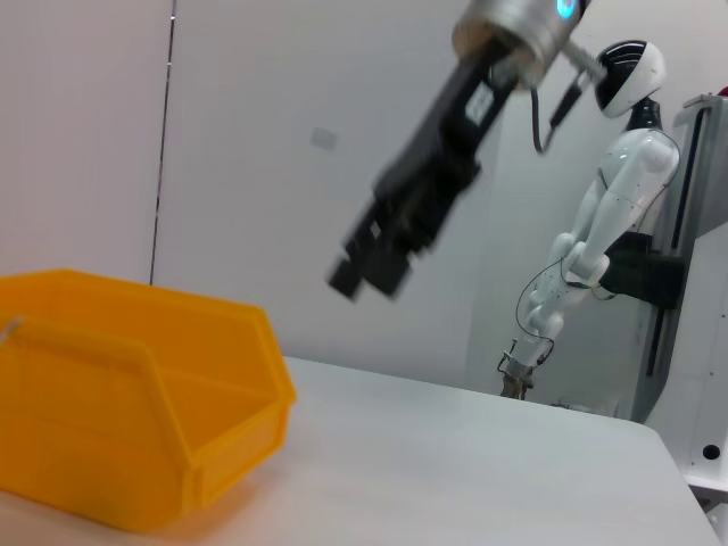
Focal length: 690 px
The estimated depth of the spot at pixel column 661, row 36 from the camera is 2.13 meters.
Along the camera's viewing axis, the spot at pixel column 149, row 530 is 0.42 meters out.
The Euclidean distance from the spot at pixel column 183, row 187 to the spot at pixel column 661, row 36 measures 1.83 meters.
Checking the spot at pixel column 69, row 448 against the spot at pixel column 589, row 329, the one with less depth is the spot at pixel column 69, row 448.
The distance between the lens and the spot at pixel column 666, row 57 is 2.14 meters.
From the lens, the spot at pixel column 183, row 187 is about 0.84 meters away.
The picture puts the spot at pixel column 166, row 35 at a depth of 0.81 meters.
